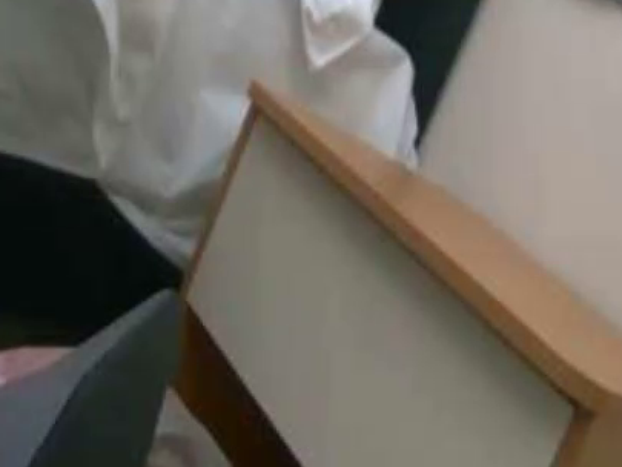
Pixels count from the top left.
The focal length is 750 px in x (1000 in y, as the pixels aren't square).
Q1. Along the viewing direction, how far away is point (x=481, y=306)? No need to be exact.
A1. 45 cm.

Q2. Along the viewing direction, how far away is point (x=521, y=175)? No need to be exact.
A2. 86 cm.

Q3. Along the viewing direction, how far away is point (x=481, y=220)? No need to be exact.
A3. 85 cm.

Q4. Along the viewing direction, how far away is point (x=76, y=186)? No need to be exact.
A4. 69 cm.

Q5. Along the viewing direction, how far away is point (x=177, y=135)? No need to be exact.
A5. 73 cm.

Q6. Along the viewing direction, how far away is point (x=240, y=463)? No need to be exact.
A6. 82 cm.

